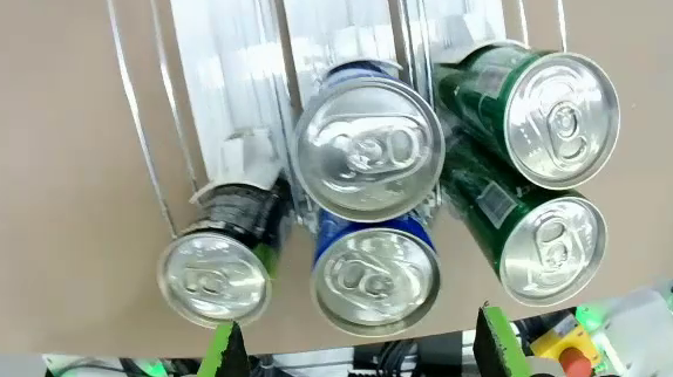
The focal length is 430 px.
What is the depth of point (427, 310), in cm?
16.8
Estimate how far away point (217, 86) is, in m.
0.265
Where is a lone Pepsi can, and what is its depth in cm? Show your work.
Position in the image: (375, 279)
Edge pixels: (312, 273), (440, 275)
Apparent size = sqrt((440 - 312)**2 + (275 - 273)**2) = 128 px
True size ~ 5.0 cm
Distance from the camera = focal length * true size / apparent size = 430 * 5.0 / 128 = 16.8 cm
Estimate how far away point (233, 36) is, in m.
0.252
